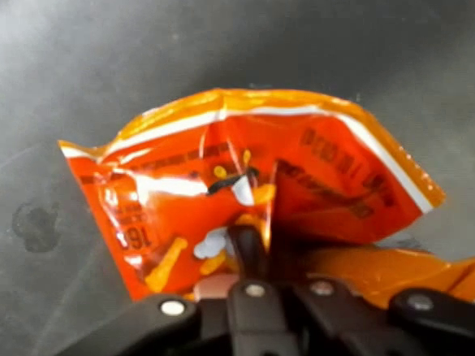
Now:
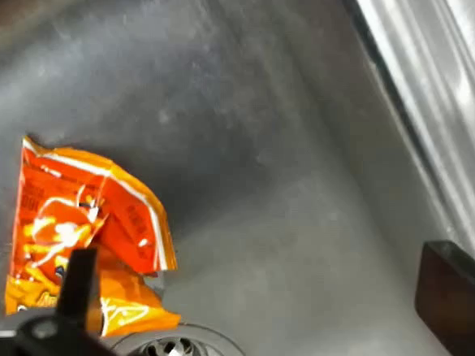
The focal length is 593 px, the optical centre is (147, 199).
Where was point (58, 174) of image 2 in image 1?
moved
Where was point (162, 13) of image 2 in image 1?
out of view
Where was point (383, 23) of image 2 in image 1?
out of view
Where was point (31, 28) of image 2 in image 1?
out of view
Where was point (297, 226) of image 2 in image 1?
out of view
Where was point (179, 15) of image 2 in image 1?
out of view
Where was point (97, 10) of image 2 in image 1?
out of view
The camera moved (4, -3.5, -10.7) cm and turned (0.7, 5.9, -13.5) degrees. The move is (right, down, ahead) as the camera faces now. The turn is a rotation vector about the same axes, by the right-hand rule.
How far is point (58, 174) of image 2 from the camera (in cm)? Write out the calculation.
Same point in image 1: it moved, so can't triangulate
Depth ≈ 32.4 cm
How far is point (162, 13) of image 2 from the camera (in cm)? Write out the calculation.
Same point in image 1: out of view, so can't triangulate
Depth ≈ 31.1 cm
